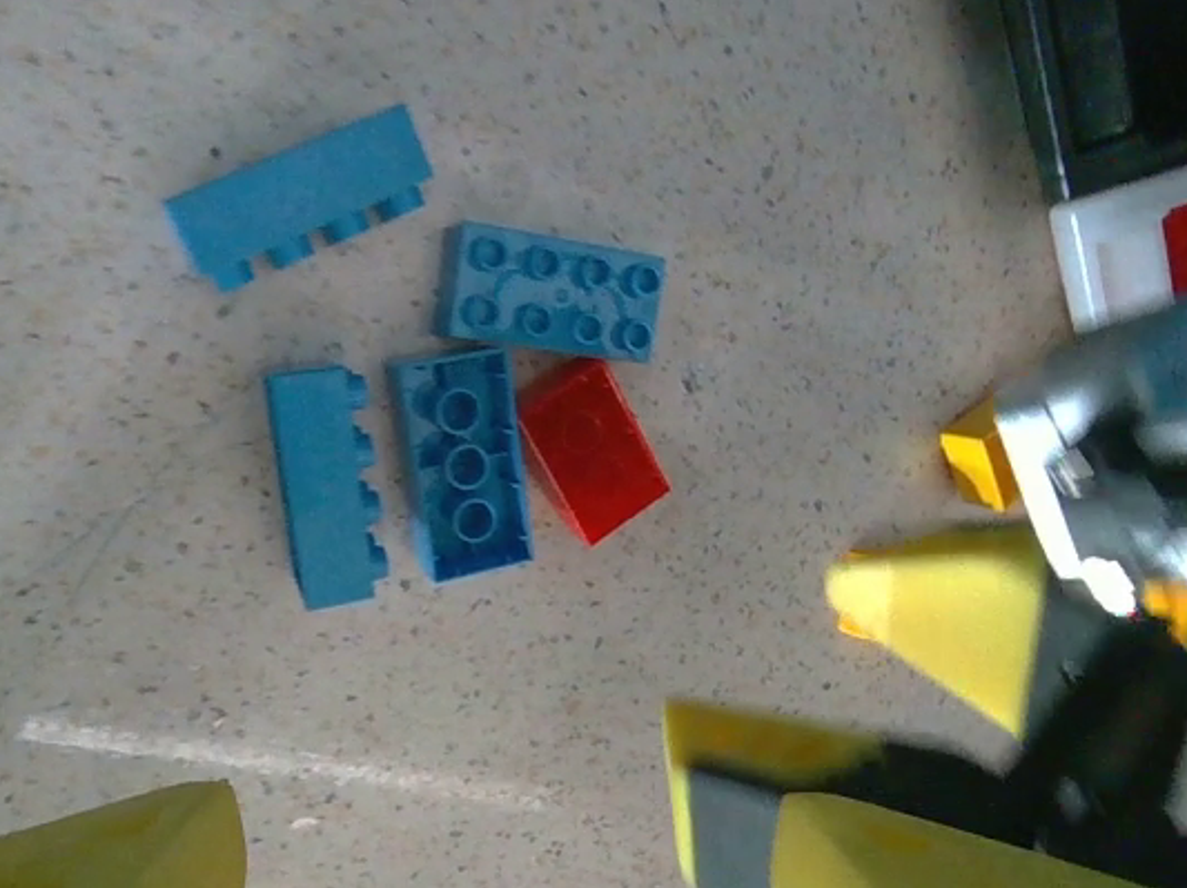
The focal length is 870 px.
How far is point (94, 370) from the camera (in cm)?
23.0
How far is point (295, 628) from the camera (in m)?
0.264
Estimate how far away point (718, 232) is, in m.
0.281
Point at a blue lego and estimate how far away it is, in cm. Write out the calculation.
Position in the image: (364, 168)
Opposite edges: (188, 249), (422, 151)
Apparent size = √((422 - 188)² + (249 - 151)²) = 254 px
Physical size ≈ 6.2 cm
Distance from the camera = focal length × physical size / apparent size = 870 × 6.2 / 254 = 21.2 cm
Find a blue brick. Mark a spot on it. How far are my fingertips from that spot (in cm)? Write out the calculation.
Where the fingertips would meet: pixel (506, 835), depth ≈ 9.3 cm
Blue brick: pixel (517, 285), depth ≈ 24.3 cm
Forward = object depth - fingertip depth = 24.3 - 9.3 = 15.0 cm
Right of the fingertips ≈ 0.5 cm
Down from the fingertips ≈ -9.9 cm
Total distance = √(forward² + right² + down²) = √(15.0² + 0.5² + (-9.9)²) = 18.0 cm
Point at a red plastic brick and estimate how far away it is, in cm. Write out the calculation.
Position in the image: (591, 457)
Opposite edges: (548, 374), (625, 522)
Apparent size = √((625 - 548)² + (522 - 374)²) = 167 px
Physical size ≈ 5.1 cm
Distance from the camera = focal length × physical size / apparent size = 870 × 5.1 / 167 = 26.6 cm
